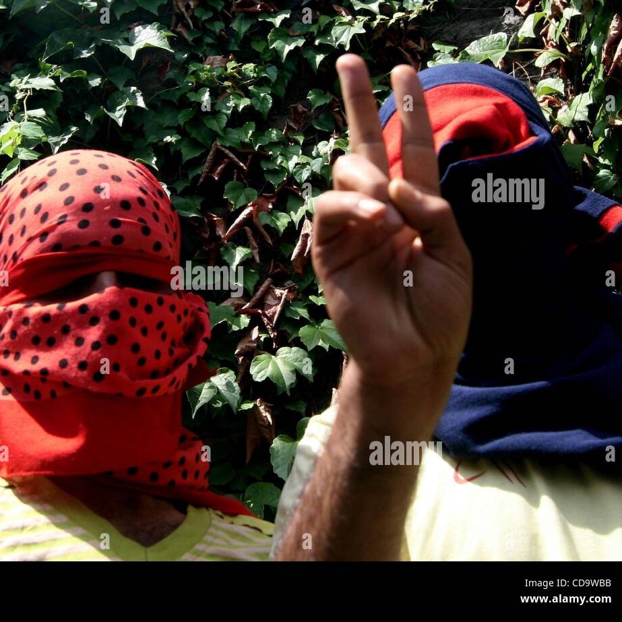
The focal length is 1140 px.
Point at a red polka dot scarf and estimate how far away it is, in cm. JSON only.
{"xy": [93, 339], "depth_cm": 112.3}
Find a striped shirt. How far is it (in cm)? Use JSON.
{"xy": [51, 528], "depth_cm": 110.7}
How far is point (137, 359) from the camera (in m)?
1.152
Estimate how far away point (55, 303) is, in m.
1.164
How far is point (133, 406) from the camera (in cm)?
115.1
